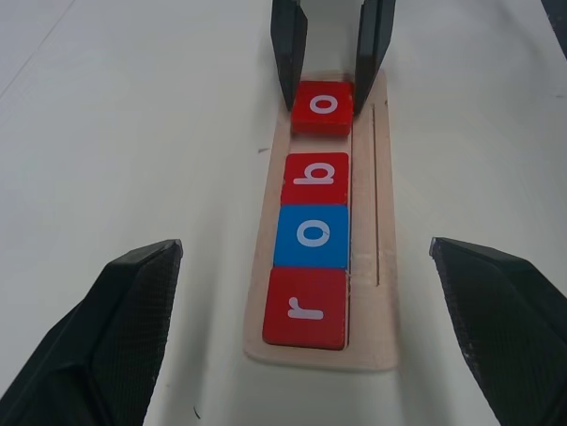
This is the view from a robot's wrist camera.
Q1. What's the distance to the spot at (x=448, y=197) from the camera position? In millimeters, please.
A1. 166 millimeters or so.

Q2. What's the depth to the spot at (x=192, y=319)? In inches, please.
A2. Estimated at 6.1 inches.

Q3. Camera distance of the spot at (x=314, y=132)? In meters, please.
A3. It's 0.190 meters away.

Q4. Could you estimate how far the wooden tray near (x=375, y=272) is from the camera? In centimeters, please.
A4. About 14.8 centimeters from the camera.

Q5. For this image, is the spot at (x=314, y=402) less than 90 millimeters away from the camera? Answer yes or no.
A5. No

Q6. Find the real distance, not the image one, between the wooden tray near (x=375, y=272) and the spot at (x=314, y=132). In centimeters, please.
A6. Looks like 8.0 centimeters.

